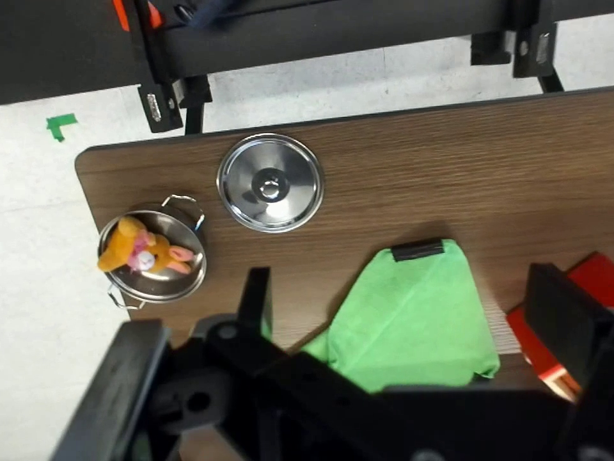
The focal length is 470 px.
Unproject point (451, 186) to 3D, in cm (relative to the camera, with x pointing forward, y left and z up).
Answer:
(41.9, -13.1, 4.0)

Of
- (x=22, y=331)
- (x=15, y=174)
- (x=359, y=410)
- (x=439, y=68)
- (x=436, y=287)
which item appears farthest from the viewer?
(x=22, y=331)

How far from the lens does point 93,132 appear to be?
1132mm

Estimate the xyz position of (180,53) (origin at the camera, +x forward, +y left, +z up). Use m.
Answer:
(0.346, 0.092, 0.129)

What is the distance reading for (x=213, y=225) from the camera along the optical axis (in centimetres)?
44.6

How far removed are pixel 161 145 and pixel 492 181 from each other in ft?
0.966

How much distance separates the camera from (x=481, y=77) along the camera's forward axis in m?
1.040

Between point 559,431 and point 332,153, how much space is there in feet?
1.128

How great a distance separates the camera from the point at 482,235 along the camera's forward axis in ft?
1.445

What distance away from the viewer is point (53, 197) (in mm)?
1215

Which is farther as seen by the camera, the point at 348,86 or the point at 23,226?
the point at 23,226

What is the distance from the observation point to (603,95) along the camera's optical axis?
0.377m

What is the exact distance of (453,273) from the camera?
45.2cm

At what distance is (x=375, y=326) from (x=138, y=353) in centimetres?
40.0

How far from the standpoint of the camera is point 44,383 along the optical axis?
1.544 m

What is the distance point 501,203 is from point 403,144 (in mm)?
110

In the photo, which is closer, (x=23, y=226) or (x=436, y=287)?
(x=436, y=287)

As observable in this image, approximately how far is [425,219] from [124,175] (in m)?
0.278

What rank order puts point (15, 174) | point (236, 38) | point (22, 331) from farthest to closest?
1. point (22, 331)
2. point (15, 174)
3. point (236, 38)

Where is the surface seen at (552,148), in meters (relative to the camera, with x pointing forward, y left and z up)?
(0.400, -0.213, 0.071)

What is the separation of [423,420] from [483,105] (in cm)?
35.6

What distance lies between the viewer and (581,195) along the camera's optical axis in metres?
0.418

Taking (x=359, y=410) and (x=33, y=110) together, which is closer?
(x=359, y=410)
